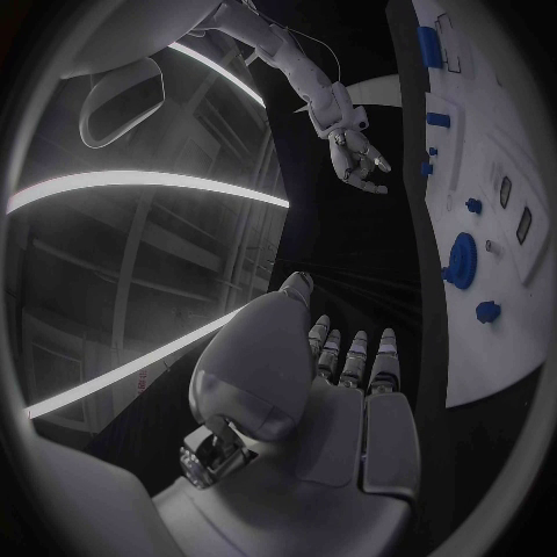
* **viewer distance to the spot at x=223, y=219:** 8.0ft
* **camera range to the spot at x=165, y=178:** 3.6ft
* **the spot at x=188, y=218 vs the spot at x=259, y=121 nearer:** the spot at x=188, y=218
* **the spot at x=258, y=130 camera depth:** 8.8ft
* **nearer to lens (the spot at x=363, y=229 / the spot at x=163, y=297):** the spot at x=363, y=229
